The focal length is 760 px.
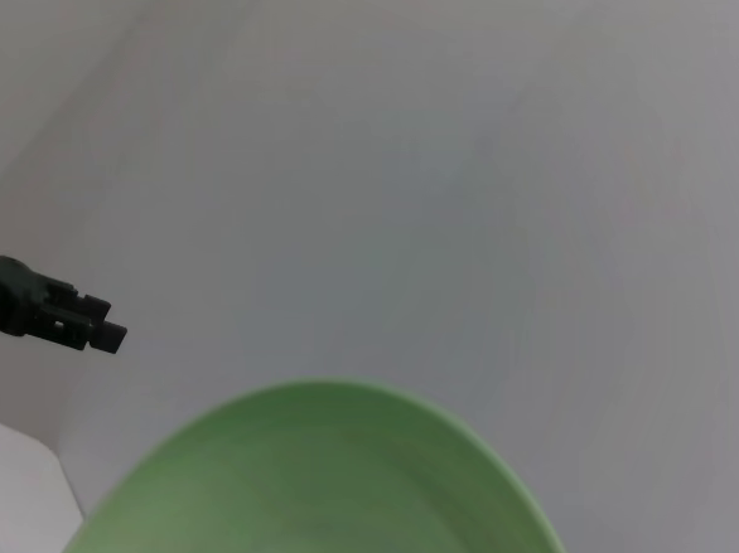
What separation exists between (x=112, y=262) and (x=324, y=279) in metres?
0.323

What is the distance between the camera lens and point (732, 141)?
56.3cm

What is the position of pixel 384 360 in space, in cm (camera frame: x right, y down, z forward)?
(1.3, 7.3, 66.0)

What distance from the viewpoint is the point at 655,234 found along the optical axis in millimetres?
568

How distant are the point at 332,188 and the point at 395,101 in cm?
10.8

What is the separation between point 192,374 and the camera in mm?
783

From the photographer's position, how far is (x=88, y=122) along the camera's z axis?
1063 mm

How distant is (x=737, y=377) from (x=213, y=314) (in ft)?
1.653

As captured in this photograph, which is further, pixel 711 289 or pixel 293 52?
pixel 293 52

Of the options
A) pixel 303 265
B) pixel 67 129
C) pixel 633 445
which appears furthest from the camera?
pixel 67 129

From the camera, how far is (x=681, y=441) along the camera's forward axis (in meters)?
0.501

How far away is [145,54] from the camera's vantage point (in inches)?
41.61

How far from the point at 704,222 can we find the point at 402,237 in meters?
0.260

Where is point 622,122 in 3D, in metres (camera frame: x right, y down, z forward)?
(0.206, -0.126, 0.620)

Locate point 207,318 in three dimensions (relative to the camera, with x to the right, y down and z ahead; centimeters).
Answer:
(-16.9, 4.3, 80.2)

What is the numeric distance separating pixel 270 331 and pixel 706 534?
0.424m

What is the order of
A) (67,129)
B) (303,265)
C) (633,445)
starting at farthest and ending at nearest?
(67,129), (303,265), (633,445)

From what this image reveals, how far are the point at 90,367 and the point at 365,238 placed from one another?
14.63 inches

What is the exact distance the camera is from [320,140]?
2.664ft

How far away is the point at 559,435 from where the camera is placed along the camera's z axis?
0.547m

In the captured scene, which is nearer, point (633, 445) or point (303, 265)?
point (633, 445)

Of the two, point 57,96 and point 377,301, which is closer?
point 377,301

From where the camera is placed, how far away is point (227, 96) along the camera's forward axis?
927 mm
